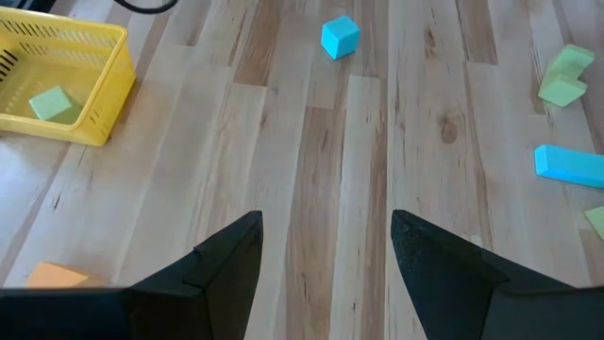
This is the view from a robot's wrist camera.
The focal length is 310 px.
### the block at x=341, y=34 how wide
Give it in mm. No need to be exact.
Roughly 45 millimeters

### Please tell me the depth of the cube at x=55, y=108 as seen from the camera. Give it in mm. No need to be exact.
Roughly 280 millimeters

